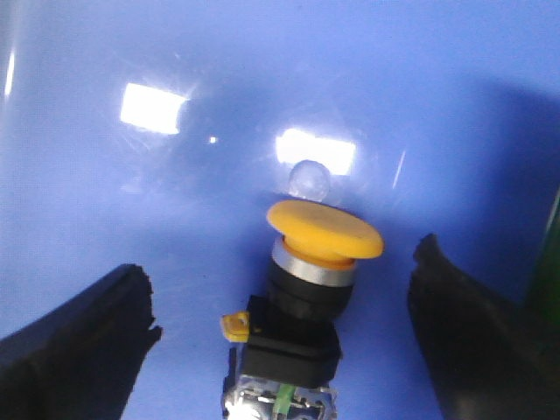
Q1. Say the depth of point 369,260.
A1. 168 mm

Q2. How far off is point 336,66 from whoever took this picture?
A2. 159 mm

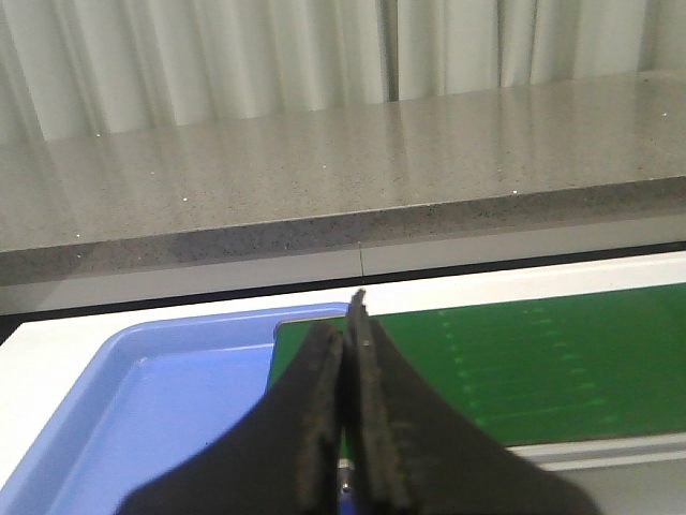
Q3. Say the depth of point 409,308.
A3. 568 mm

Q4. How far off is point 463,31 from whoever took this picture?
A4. 1118 mm

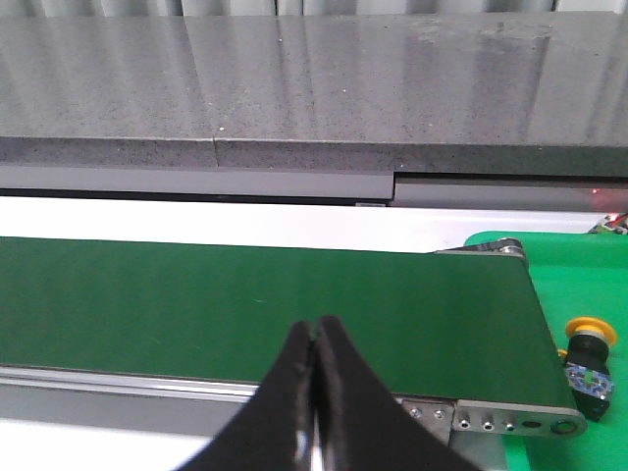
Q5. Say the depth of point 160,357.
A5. 357 mm

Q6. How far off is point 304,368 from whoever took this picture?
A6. 88 mm

